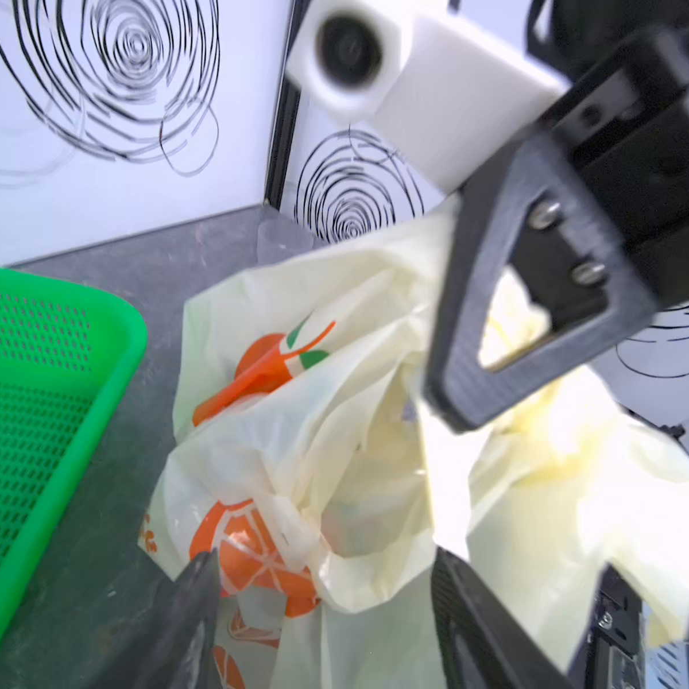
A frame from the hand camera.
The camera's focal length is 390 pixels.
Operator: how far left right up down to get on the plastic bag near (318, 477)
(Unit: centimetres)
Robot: left: 0.2 cm; up: 0.4 cm
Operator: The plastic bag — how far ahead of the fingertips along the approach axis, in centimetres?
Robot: 2.4 cm
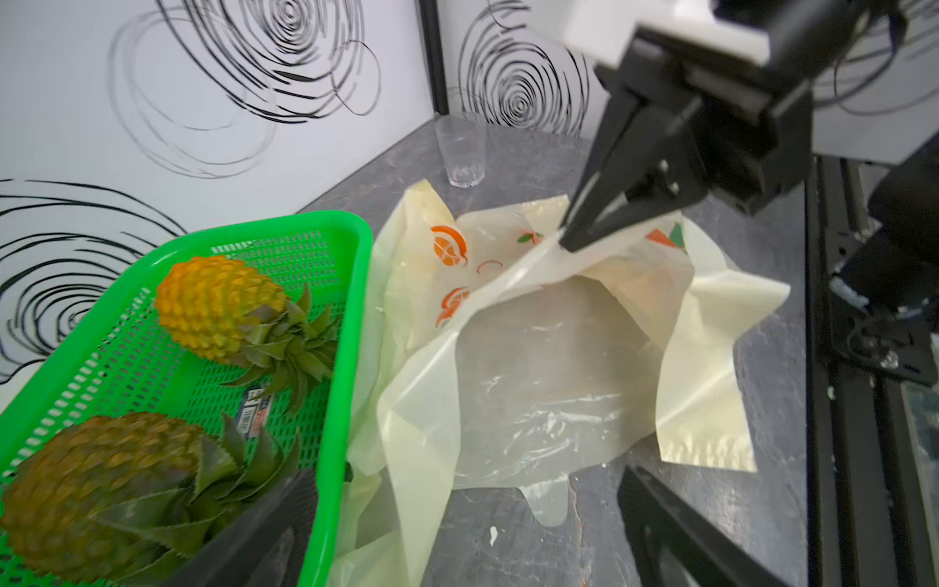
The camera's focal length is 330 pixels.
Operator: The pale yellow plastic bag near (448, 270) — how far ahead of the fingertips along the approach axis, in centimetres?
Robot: 31.7 cm
